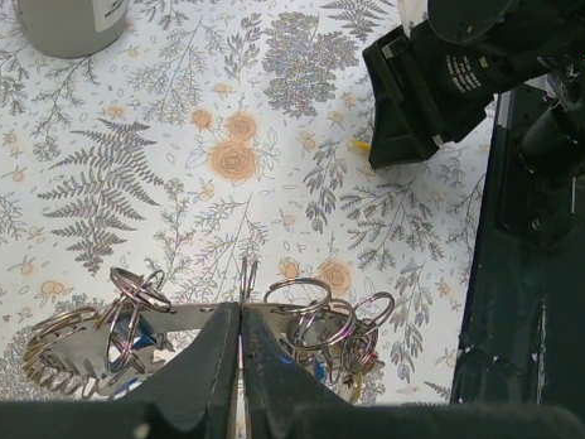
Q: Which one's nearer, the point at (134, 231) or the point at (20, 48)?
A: the point at (134, 231)
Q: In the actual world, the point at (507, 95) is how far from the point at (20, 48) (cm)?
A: 51.8 cm
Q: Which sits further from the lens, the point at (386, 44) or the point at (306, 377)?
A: the point at (386, 44)
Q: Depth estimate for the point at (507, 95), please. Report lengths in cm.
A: 58.3 cm
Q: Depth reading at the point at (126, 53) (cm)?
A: 49.9 cm
